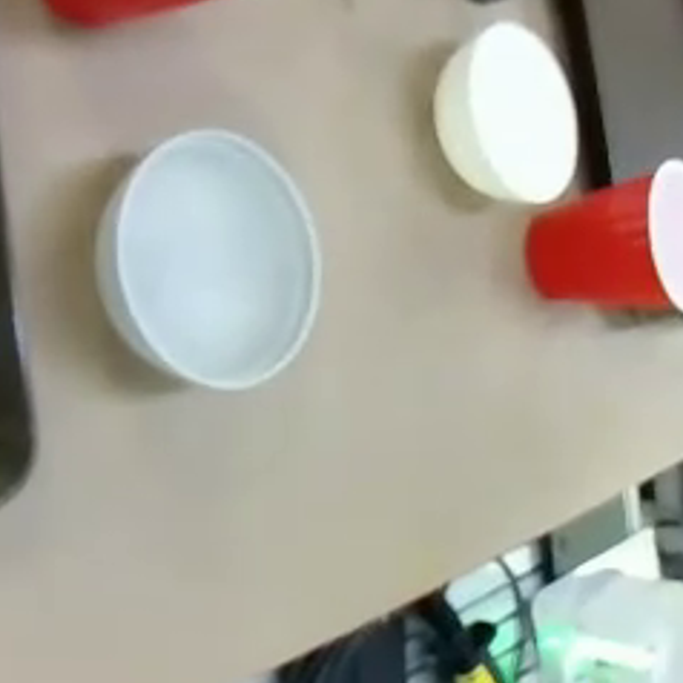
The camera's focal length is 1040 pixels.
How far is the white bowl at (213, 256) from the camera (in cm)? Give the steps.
True size ≈ 12.2 cm
Opposite edges: (208, 130), (208, 385)
Apparent size = 385 - 130 = 255 px
Distance = focal length * true size / apparent size = 1040 * 12.2 / 255 = 49.8 cm
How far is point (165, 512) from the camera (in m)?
0.523
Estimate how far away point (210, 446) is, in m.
0.543
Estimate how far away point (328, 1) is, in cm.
60.3
